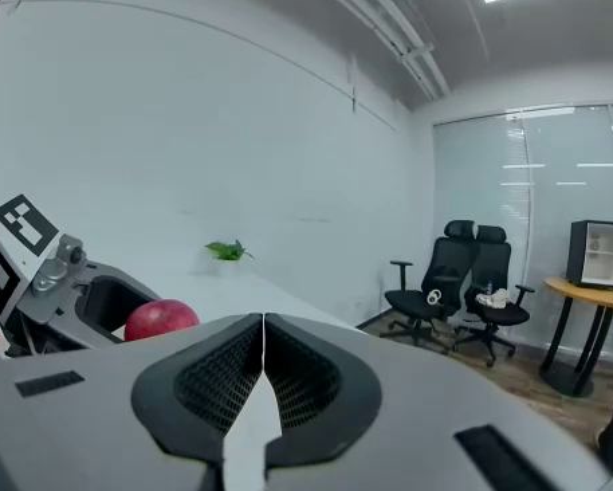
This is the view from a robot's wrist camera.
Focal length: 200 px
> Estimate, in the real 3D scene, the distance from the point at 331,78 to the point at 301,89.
approx. 0.401 m
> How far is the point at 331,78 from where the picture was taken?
approx. 1.289 m
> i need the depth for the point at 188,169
approx. 0.798 m
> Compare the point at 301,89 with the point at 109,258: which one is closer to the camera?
the point at 109,258
